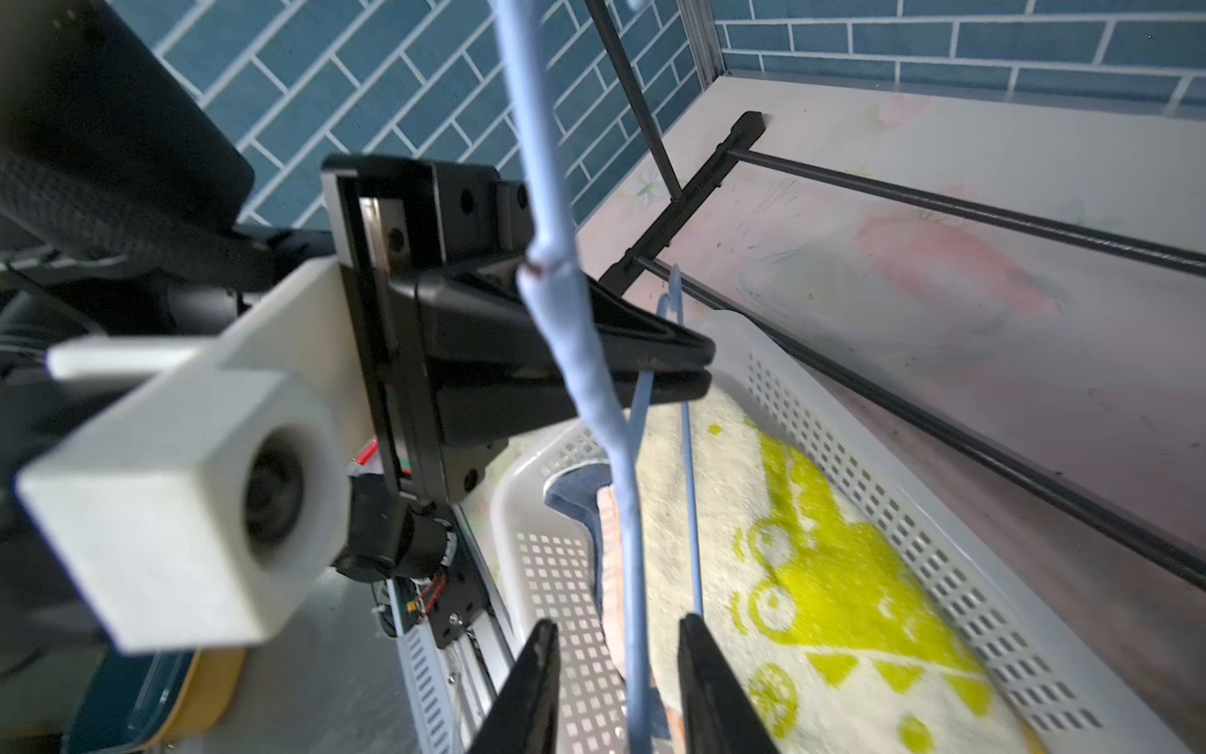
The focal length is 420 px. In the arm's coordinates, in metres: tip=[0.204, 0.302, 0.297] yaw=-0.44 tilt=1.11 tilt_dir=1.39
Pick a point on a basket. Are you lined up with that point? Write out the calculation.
Basket: at (1061, 689)
Spot straight below the gripper: (772, 673)
Offset right in the image ≈ 0.125 m
Offset up in the image ≈ -0.007 m
Image right, in the arm's axes = (cos(yaw), sin(yaw)) = (cos(-0.44), sin(-0.44)) = (0.905, -0.426)
Image up, in the arm's axes = (-sin(yaw), cos(yaw)) = (0.426, 0.905)
Move = offset right × image right + offset up × image up = 0.125 × (0.905, -0.426) + (-0.007) × (0.426, 0.905) = (0.110, -0.060) m
New position = tip + move = (0.204, 0.302) + (0.110, -0.060) = (0.314, 0.242) m
Distance to move = √(0.110² + (-0.060)²) = 0.125 m
Lined up (within 0.02 m)? 0.125 ≥ 0.02, so no
